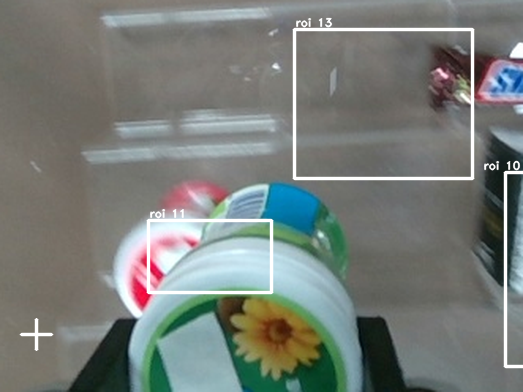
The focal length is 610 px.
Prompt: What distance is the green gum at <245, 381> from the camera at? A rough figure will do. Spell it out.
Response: fourteen centimetres

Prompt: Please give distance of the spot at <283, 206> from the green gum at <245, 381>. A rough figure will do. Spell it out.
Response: six centimetres

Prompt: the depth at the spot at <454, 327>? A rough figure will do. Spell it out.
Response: forty-seven centimetres

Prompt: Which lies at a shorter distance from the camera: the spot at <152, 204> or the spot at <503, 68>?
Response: the spot at <503, 68>

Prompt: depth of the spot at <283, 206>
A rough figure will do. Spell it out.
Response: nineteen centimetres

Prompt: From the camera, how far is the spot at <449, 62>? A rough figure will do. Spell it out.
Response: thirty-eight centimetres

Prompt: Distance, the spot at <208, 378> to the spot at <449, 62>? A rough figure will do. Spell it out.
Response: thirty centimetres

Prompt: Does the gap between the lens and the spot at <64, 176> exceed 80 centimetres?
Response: no

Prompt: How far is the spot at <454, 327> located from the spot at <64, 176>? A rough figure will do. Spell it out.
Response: thirty-one centimetres

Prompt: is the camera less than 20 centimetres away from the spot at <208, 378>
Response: yes

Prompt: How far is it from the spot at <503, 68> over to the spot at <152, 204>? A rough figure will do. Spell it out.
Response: twenty-six centimetres

